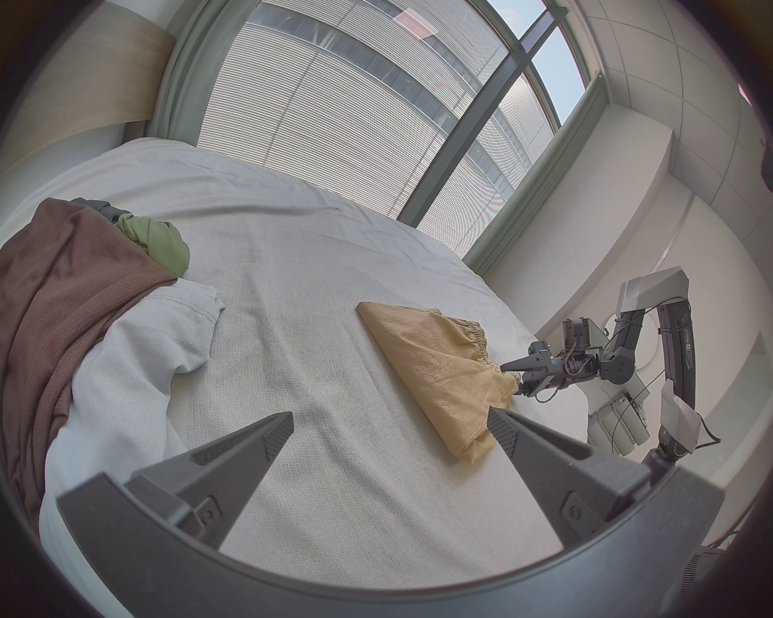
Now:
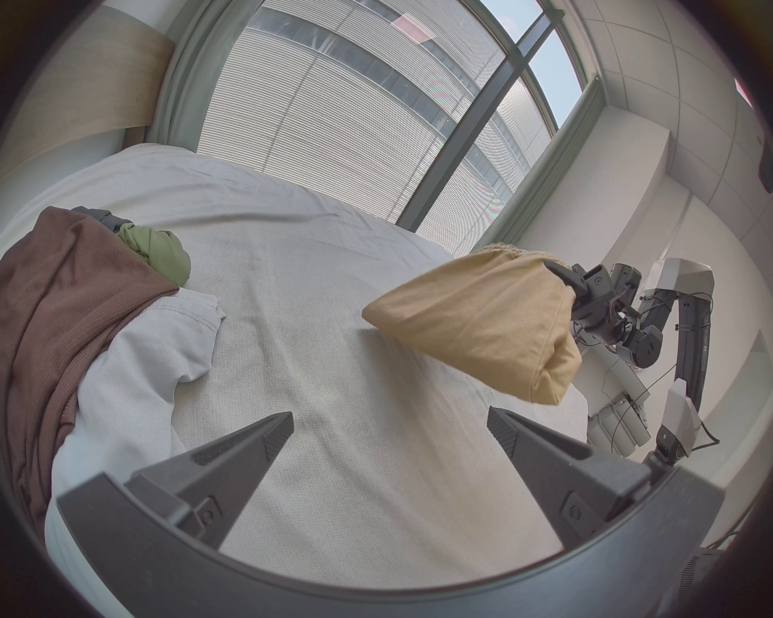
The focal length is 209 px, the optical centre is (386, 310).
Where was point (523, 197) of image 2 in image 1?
[525, 194]
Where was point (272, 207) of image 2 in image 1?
[273, 201]
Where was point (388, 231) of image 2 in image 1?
[389, 225]
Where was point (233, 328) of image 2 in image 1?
[232, 319]
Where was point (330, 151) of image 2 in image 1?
[331, 146]
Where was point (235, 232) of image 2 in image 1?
[235, 224]
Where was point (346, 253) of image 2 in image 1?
[347, 247]
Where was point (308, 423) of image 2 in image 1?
[308, 416]
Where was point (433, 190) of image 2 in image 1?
[435, 187]
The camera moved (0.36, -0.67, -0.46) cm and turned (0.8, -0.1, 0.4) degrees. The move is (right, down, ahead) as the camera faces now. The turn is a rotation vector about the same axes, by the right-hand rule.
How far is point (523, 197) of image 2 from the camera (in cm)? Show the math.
Same point in image 1: (525, 194)
Lens distortion: too large to triangulate
Estimated depth: about 145.1 cm
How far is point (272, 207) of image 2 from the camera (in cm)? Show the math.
Same point in image 1: (273, 201)
Lens distortion: too large to triangulate
Estimated depth: about 49.4 cm
